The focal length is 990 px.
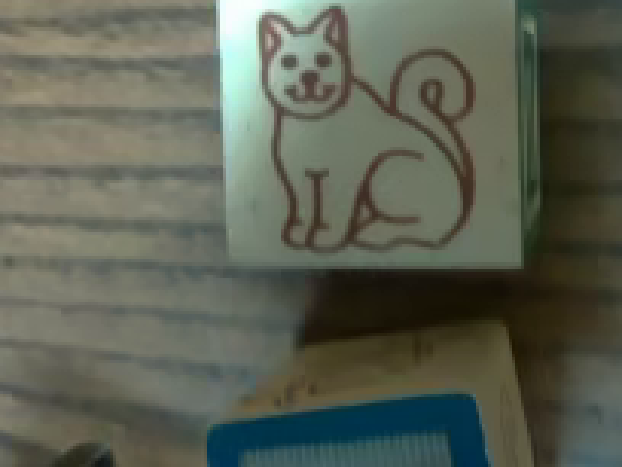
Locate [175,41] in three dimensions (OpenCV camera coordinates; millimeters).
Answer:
(-18, -27, 136)

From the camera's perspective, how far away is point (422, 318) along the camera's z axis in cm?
13.2

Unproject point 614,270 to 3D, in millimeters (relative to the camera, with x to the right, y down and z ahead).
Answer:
(39, 5, 124)

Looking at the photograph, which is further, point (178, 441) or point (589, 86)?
point (178, 441)

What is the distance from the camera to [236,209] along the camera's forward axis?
0.10 metres

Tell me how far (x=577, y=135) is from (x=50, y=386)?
8.3cm

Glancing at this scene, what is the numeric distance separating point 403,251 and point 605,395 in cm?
4.3

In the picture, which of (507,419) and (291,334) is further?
(291,334)

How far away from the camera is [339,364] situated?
12.2 cm

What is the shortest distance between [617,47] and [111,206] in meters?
0.07

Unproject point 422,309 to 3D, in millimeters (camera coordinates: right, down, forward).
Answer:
(15, 10, 132)

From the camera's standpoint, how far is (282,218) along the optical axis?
0.10m

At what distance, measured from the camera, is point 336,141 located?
0.10 metres

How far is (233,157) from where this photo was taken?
10.3 cm

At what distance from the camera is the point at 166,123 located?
0.454 feet

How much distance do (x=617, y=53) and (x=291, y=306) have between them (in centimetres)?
5.5

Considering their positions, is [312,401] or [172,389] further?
[172,389]

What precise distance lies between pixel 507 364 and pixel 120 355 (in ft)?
0.18

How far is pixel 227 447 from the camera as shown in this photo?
10.7 cm

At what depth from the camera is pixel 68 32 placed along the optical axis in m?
0.14

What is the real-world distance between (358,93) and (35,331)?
2.87 inches
